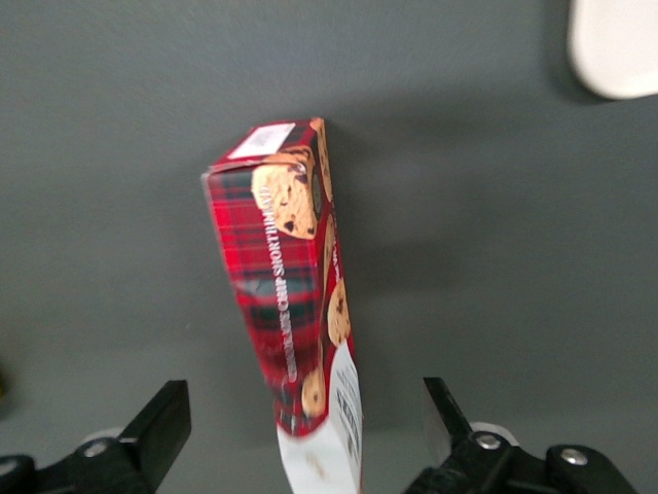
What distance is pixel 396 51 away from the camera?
0.222m

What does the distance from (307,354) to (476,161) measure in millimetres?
161

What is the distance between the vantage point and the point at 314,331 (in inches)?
6.97

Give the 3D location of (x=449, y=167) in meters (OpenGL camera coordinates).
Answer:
(0.074, 0.054, -0.251)

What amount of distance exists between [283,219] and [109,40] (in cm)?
16.0

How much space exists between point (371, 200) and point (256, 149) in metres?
0.109

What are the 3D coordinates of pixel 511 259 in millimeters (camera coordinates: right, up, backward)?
(126, -5, -280)

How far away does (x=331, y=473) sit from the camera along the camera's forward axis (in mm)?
220

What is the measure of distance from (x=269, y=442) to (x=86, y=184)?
24.9 centimetres

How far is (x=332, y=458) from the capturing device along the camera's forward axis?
0.705 ft

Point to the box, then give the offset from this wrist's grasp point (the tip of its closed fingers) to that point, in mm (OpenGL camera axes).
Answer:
[293, 278], offset (-3, 42, 6)

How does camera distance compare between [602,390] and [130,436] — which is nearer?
[130,436]

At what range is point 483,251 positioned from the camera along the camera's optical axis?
10.89 inches

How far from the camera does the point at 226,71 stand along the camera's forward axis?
0.727ft

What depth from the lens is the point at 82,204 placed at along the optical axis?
0.256 metres

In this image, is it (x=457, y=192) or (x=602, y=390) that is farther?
(x=602, y=390)

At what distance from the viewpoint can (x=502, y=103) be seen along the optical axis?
23.3 cm

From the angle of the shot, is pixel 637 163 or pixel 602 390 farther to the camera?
pixel 602 390
